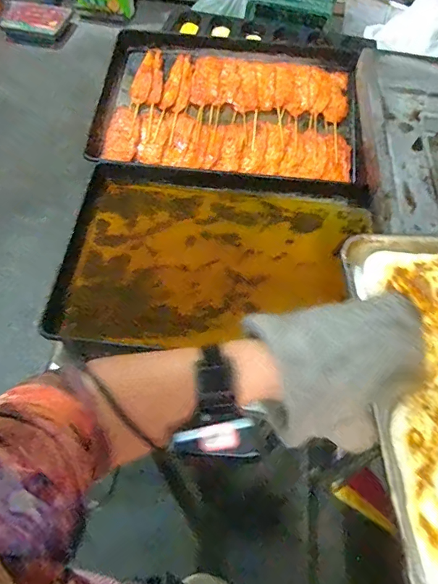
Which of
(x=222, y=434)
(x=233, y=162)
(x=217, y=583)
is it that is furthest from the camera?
(x=217, y=583)

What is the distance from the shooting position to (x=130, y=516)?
1.256 metres

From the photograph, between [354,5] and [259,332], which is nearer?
[259,332]

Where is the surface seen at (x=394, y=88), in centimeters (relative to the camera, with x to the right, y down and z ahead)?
(32.7, -38.1, 81.6)

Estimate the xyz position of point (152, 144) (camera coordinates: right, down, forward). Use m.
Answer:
(-0.150, -0.331, 0.960)

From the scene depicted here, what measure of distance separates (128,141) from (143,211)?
199 mm

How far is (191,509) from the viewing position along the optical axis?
4.177ft

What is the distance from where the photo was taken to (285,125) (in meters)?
0.998

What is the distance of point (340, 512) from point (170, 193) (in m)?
0.896

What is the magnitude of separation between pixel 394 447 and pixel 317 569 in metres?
0.881

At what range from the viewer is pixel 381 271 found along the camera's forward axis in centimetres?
57.8

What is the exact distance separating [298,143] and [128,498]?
1035 millimetres

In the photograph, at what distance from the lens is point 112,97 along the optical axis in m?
1.011

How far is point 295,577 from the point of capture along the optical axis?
118.0 cm

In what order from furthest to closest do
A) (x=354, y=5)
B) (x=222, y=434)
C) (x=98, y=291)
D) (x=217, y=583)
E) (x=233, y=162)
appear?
(x=354, y=5) > (x=217, y=583) > (x=233, y=162) > (x=98, y=291) > (x=222, y=434)

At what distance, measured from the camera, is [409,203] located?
666 mm

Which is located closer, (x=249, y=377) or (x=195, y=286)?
(x=249, y=377)

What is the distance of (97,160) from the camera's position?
3.004ft

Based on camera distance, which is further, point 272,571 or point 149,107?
point 272,571

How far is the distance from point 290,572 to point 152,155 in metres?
1.083

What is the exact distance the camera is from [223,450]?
379 millimetres

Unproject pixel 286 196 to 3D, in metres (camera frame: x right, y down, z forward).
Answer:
(0.139, -0.199, 0.913)

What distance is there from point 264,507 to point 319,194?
2.783ft
